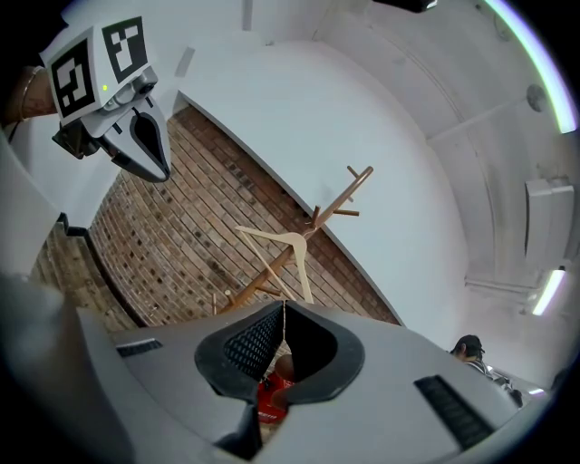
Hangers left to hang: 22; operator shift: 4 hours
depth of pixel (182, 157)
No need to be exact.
67 cm
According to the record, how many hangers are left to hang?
22 hangers
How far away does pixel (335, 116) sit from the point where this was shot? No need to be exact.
71 cm
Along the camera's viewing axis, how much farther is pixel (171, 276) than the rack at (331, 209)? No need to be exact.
15 cm
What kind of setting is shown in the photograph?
It is an indoor room with white walls, a section of brick-patterned wall and bright ceiling lights.
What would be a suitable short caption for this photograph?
Wooden hanger and coat stand seen from a gripper
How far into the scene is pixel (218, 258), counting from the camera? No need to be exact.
70 cm
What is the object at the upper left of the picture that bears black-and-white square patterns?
It is another gripper device, with printed fiducial markers on its white housing.
